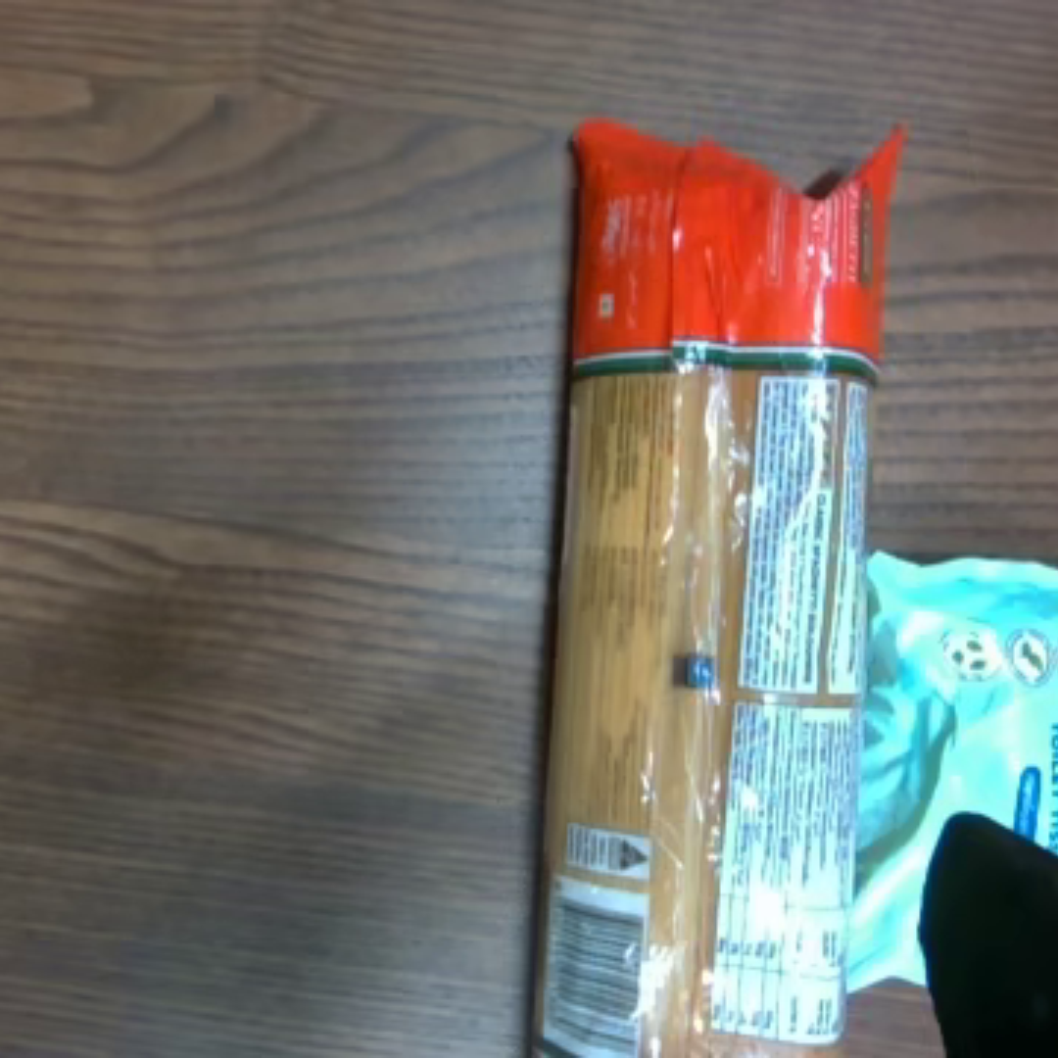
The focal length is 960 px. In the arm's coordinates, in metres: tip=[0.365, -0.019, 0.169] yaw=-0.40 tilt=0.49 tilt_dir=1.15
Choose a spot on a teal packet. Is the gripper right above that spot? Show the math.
Teal packet: at (994, 695)
Going straight down, the gripper lands at: (398, 668)
Error right in the image ≈ 0.153 m
Error up in the image ≈ -0.002 m
Image right, in the arm's axes = (cos(yaw), sin(yaw)) = (cos(-0.40), sin(-0.40)) = (0.921, -0.389)
Image up, in the arm's axes = (-sin(yaw), cos(yaw)) = (0.389, 0.921)
Move = error right × image right + error up × image up = 0.153 × (0.921, -0.389) + (-0.002) × (0.389, 0.921) = (0.140, -0.061) m
New position = tip + move = (0.365, -0.019) + (0.140, -0.061) = (0.505, -0.080) m
Distance to move = √(0.140² + (-0.061)²) = 0.153 m
Lined up (within 0.02 m)? 0.153 ≥ 0.02, so no
